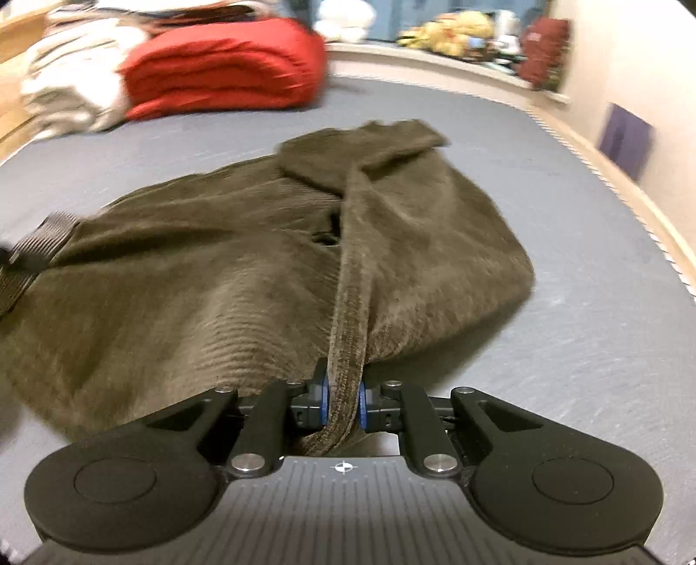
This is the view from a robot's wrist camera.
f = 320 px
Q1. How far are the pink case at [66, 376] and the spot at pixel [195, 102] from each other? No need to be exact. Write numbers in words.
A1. not in frame

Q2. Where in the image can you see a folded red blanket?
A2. [226, 65]

